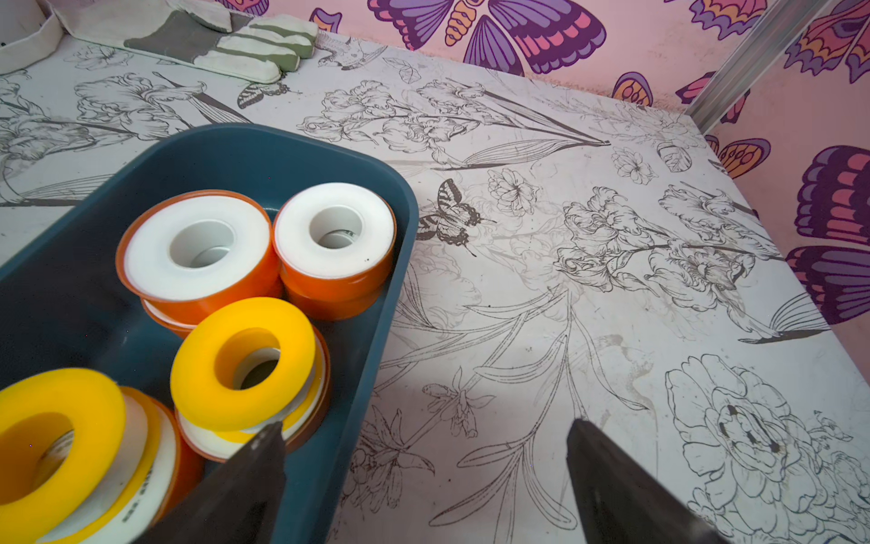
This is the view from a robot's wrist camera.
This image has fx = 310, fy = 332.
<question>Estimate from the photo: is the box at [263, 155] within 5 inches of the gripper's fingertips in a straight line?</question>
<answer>no</answer>
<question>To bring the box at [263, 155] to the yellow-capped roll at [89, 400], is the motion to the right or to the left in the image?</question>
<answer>left</answer>
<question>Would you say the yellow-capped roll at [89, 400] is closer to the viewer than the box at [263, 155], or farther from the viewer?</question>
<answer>closer</answer>
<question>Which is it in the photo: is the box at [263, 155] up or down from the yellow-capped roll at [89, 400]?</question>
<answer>up</answer>
